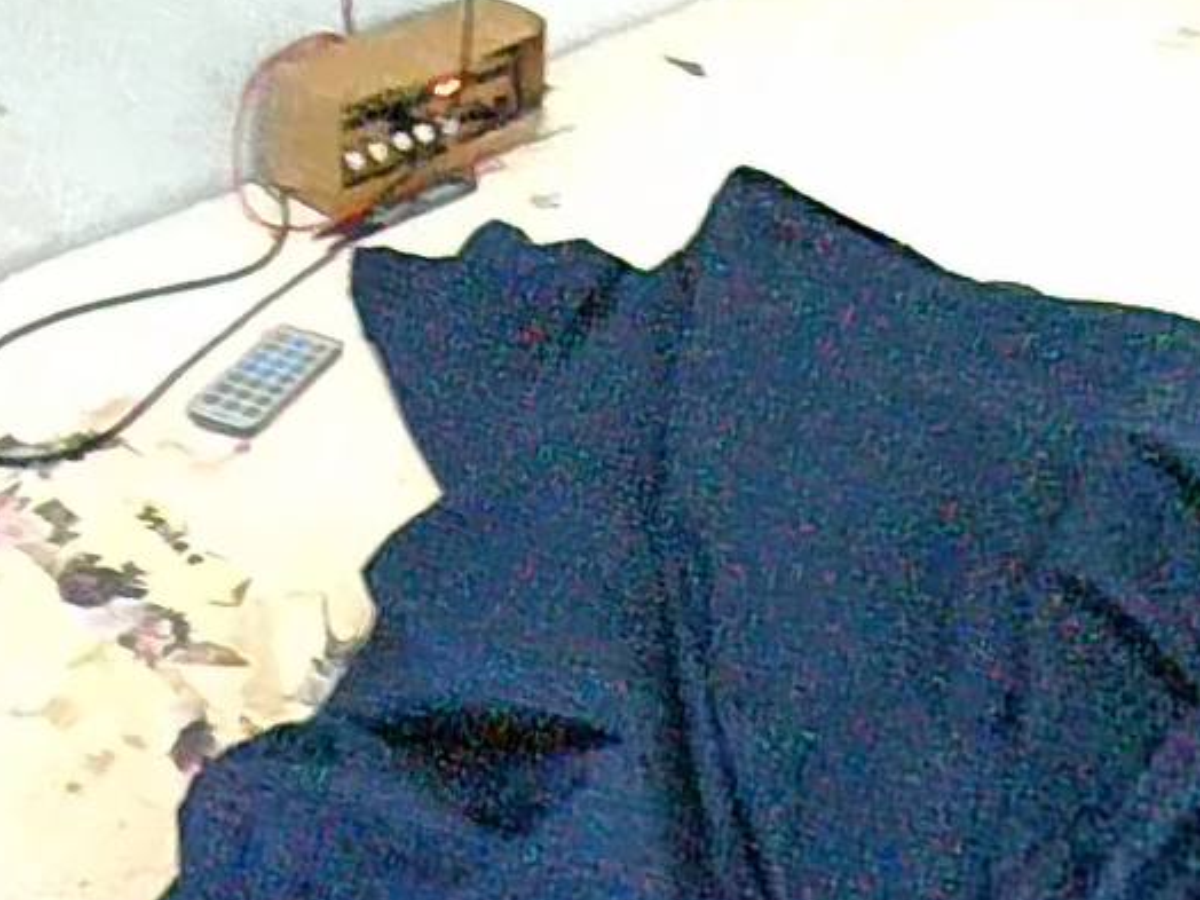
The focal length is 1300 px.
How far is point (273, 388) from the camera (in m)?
0.636
